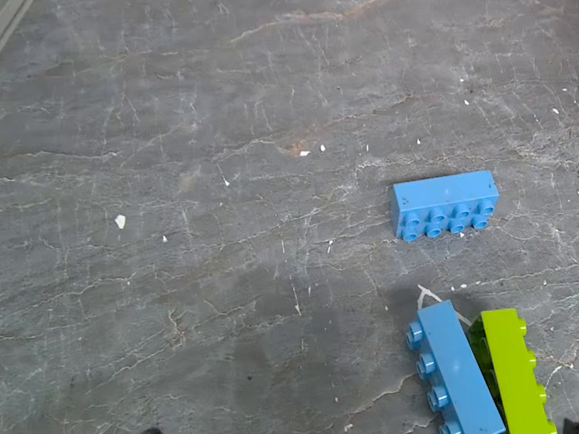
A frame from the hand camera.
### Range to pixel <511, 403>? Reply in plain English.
I'd estimate 174 millimeters.

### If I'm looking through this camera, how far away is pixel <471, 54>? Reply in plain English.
It's about 337 millimeters away.

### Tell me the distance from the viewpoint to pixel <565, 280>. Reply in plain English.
Roughly 228 millimeters from the viewpoint.

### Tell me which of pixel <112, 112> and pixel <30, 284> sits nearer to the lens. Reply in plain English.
I'd say pixel <30, 284>.

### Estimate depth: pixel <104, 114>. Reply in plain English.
Somewhere near 353 millimeters.

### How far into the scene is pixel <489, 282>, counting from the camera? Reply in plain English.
Maybe 236 millimeters.

